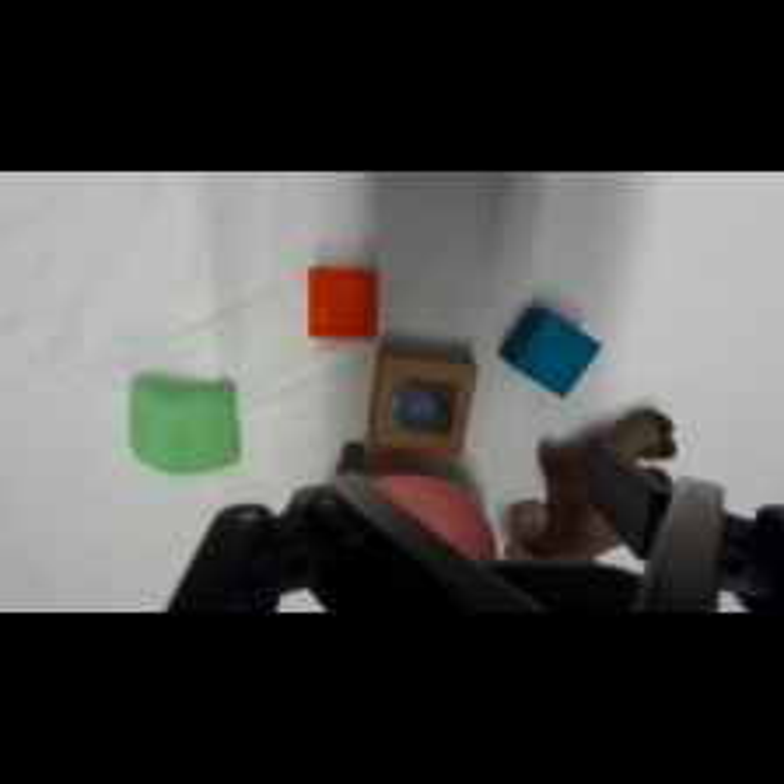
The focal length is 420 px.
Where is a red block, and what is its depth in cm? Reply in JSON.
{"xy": [344, 302], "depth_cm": 34.5}
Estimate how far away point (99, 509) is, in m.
0.44
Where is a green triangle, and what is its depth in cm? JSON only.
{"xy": [183, 421], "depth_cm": 38.0}
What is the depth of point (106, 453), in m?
0.43
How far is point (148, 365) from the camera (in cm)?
40.4
